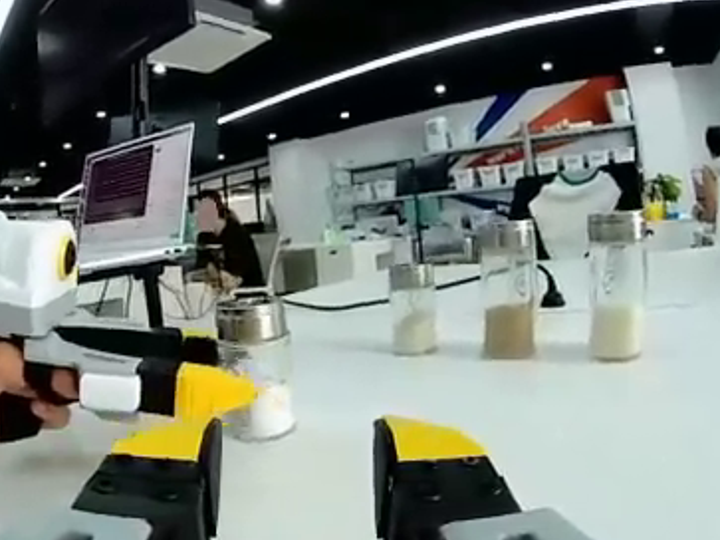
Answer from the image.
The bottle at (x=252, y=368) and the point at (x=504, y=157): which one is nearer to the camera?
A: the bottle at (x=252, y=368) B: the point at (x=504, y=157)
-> A
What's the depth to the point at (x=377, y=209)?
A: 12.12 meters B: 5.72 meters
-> B
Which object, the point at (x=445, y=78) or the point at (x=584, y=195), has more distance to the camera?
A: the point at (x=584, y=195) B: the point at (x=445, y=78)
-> B
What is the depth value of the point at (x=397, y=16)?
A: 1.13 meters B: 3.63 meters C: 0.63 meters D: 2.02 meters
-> B
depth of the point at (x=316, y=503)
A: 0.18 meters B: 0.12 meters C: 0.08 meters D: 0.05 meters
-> A
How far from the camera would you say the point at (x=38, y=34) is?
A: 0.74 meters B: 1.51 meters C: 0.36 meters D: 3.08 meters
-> A
